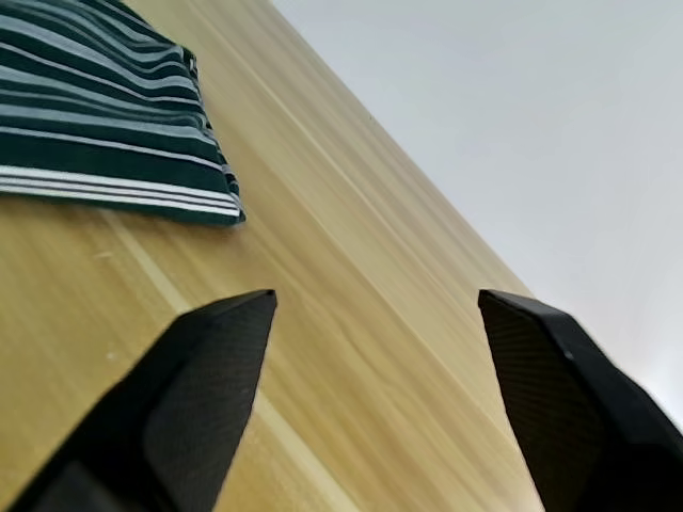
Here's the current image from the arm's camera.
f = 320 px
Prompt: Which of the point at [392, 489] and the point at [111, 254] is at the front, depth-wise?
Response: the point at [111, 254]

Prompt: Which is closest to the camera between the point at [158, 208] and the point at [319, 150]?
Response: the point at [158, 208]

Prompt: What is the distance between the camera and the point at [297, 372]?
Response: 19.0 centimetres

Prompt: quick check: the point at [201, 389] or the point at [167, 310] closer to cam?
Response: the point at [201, 389]

